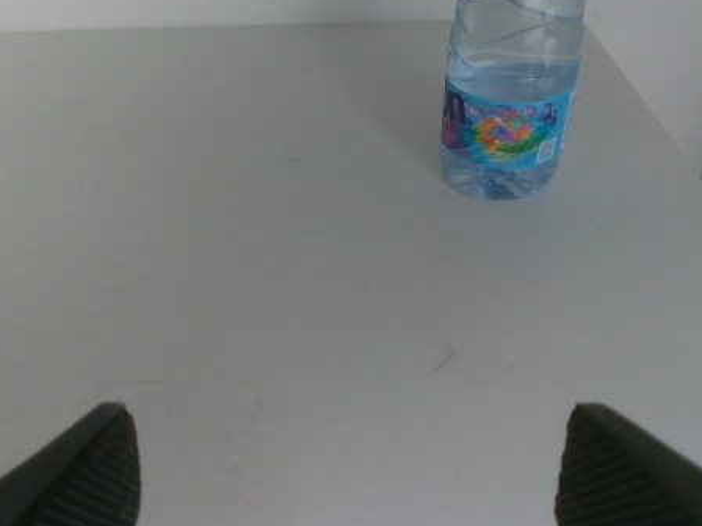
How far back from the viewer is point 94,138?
1.482 ft

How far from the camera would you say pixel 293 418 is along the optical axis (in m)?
0.285

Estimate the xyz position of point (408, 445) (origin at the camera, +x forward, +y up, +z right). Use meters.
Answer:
(0.277, -0.071, 0.022)

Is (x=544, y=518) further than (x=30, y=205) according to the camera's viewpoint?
No

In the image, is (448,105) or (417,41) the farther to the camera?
(417,41)

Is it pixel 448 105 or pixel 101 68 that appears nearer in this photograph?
pixel 448 105

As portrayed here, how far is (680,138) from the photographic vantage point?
2.180ft

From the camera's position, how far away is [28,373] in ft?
0.986

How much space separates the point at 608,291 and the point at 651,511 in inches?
10.50

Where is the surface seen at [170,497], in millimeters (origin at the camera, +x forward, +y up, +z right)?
(257, -86, -66)

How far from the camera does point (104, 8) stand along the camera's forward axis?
23.16 inches

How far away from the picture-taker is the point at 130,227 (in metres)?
0.380

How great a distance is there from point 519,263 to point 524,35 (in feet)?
0.358

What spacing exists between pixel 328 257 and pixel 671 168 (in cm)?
21.5

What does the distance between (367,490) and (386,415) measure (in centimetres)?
3.5

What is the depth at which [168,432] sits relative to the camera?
279 mm

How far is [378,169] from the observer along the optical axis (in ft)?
1.394
